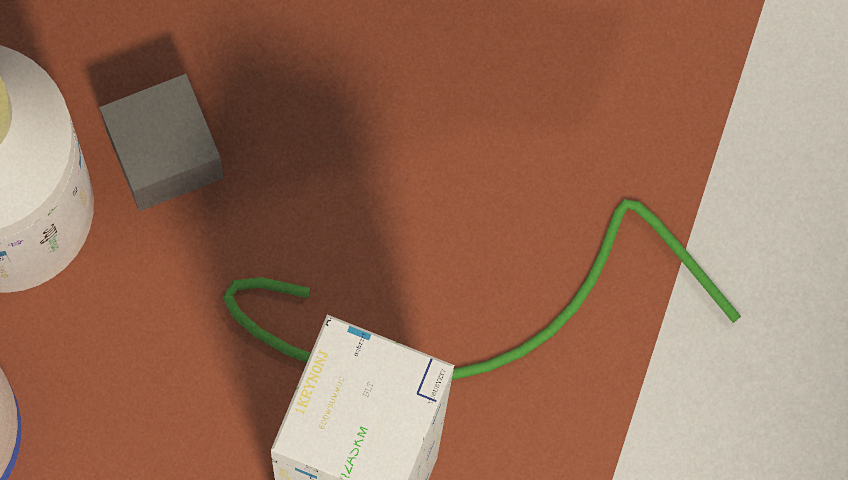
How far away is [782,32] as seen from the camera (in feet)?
3.816

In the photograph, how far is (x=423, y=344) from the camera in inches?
44.75

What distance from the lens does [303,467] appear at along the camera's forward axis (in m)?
0.952

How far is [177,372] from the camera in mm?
1133

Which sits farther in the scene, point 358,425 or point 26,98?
point 26,98

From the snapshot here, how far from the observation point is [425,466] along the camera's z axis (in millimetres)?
1046

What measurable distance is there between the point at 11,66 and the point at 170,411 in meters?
0.148

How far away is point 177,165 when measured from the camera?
1116 millimetres

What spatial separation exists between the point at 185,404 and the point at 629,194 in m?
0.167

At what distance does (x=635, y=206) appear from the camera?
114.5 cm

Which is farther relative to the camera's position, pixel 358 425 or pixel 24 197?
pixel 24 197

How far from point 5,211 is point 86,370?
10.8 cm

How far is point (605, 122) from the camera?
3.788ft

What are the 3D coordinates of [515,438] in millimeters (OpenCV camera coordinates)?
(31, 67, 1131)

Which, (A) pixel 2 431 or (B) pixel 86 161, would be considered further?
(B) pixel 86 161

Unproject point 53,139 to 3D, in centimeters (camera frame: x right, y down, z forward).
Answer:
(-11.5, -3.1, 104.2)

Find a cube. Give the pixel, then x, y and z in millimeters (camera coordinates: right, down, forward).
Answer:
[162,142], at (-87, -32, 1117)

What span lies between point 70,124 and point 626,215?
20.6cm
